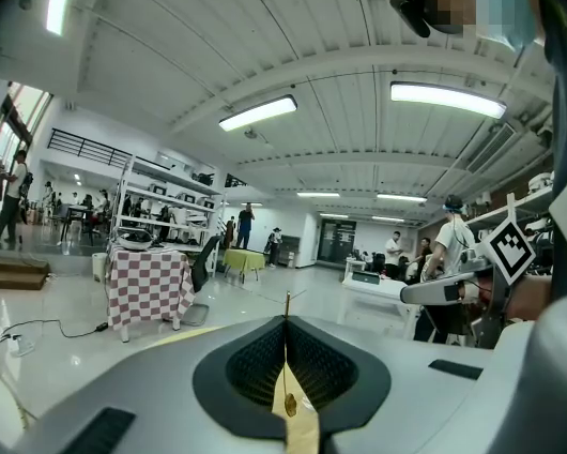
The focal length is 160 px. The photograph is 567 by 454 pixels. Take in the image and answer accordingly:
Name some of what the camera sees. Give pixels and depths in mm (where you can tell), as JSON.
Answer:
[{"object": "checkered table", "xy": [146, 283], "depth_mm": 1040}, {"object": "spoon", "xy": [286, 306]}]

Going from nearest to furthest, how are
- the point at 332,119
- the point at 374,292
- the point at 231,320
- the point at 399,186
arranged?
1. the point at 374,292
2. the point at 231,320
3. the point at 332,119
4. the point at 399,186

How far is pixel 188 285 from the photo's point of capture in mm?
1346

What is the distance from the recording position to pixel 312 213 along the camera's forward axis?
5597mm

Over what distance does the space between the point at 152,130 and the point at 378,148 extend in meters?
4.265

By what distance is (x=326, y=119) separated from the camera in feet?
7.498

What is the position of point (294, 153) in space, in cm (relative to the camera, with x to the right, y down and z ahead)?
(24.9, -164.2, 347.6)

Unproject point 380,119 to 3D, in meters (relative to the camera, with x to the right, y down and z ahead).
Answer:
(1.441, -1.641, 2.003)

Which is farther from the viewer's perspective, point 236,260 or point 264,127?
point 236,260

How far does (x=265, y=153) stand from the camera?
366.4 centimetres

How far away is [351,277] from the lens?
1.416 meters

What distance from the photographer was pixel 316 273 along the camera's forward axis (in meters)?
5.736

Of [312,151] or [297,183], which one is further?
[297,183]

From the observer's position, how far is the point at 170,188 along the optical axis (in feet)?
10.194

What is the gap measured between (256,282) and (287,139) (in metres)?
3.158

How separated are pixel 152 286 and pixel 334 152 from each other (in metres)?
3.615

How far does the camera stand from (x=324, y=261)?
5.379m

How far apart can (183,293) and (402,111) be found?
346.7 cm
